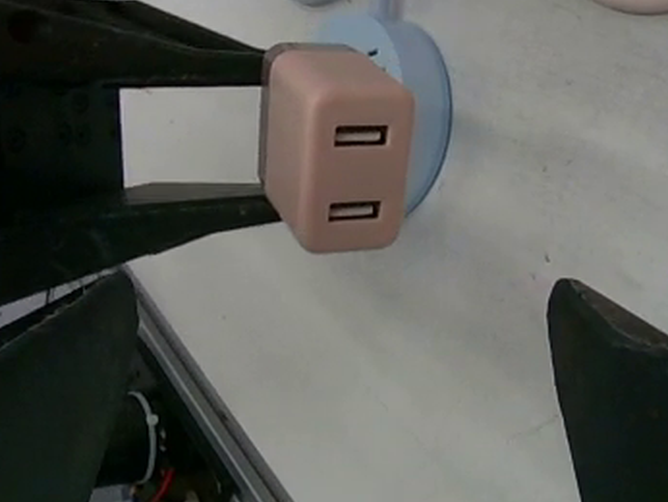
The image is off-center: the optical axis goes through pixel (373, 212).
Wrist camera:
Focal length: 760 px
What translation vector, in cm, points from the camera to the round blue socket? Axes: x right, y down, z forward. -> 1.2, -7.2, 33.0
